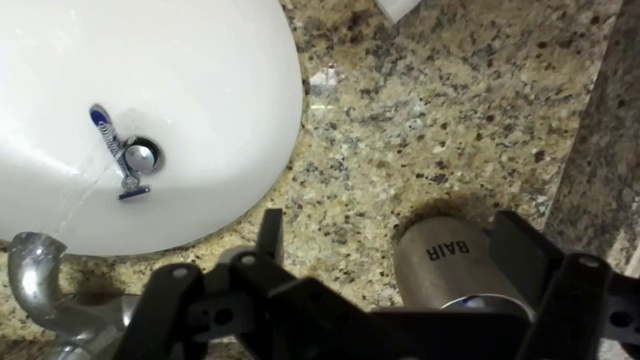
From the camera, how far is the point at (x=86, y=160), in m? 0.333 m.
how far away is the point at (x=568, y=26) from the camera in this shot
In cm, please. 27.7 cm.
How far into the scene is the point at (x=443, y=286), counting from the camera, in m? 0.269 m.
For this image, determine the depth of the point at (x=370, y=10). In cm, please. 27.2 cm.
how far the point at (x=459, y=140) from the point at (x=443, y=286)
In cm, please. 12.0 cm.
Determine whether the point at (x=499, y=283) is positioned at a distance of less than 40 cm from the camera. Yes.
